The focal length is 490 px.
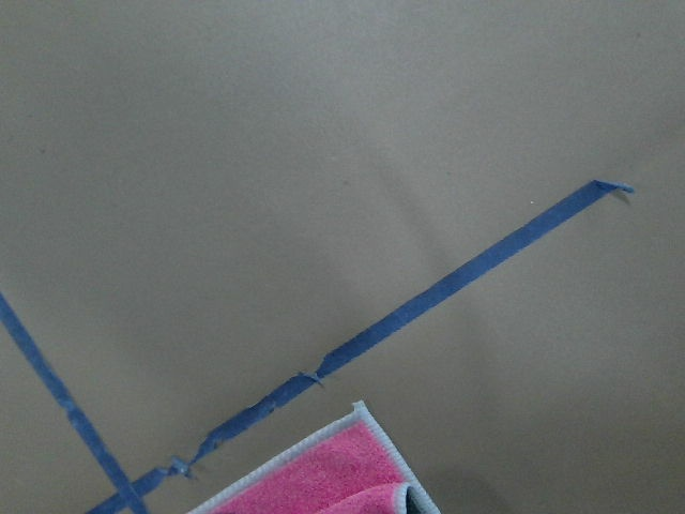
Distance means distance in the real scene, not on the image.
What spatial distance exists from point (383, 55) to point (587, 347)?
0.183 metres

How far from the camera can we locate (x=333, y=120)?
26.0cm

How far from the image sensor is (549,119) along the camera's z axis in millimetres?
250

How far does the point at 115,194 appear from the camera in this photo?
0.273 metres

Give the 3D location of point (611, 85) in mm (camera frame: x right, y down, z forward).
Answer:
(134, -85, 247)

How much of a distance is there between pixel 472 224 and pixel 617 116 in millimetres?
89

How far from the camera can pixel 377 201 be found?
26.0 cm

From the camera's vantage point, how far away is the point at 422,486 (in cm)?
26.2

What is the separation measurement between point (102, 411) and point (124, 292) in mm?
69

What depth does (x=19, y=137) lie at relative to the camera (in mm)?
276

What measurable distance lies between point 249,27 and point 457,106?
117mm

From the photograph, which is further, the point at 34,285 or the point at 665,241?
the point at 34,285

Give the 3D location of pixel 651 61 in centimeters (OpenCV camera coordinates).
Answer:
(15.3, -9.6, 24.5)

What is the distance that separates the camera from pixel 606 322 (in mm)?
252

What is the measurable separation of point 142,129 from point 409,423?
0.702ft

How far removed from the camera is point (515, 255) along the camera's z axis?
254 mm

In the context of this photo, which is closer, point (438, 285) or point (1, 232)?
point (438, 285)

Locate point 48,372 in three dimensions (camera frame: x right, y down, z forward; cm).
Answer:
(-16.7, 6.6, 28.0)

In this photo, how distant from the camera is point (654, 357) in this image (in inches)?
9.85

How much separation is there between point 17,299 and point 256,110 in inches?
6.80

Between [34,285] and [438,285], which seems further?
[34,285]
